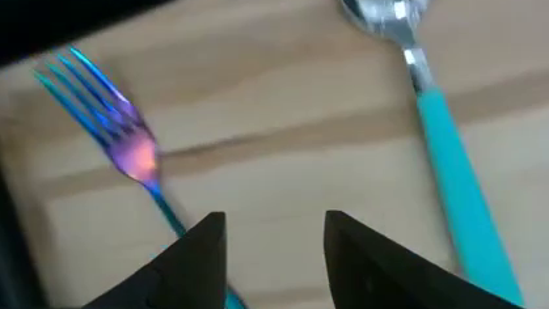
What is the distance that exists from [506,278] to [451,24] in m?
0.13

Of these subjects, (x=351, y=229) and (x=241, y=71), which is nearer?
(x=351, y=229)

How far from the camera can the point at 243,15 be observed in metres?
0.20

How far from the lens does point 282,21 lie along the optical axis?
0.20 metres

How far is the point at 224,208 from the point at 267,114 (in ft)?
0.18

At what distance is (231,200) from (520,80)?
155 millimetres

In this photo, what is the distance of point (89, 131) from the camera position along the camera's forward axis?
0.679 feet

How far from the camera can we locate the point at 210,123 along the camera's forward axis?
0.689 feet

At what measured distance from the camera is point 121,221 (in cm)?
21.9

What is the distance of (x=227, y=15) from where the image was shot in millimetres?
198

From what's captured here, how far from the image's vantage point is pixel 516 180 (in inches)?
8.97

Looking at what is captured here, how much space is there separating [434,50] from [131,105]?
5.87 inches

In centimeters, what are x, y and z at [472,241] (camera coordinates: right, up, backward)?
(9.9, -4.4, -22.1)

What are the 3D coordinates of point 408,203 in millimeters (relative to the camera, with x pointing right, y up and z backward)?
(69, -26, -227)

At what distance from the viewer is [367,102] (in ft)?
0.70

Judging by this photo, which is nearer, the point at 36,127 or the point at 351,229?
the point at 351,229

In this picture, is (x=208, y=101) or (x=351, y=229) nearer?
(x=351, y=229)

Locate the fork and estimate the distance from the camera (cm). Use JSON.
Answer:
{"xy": [114, 142], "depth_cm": 20.9}
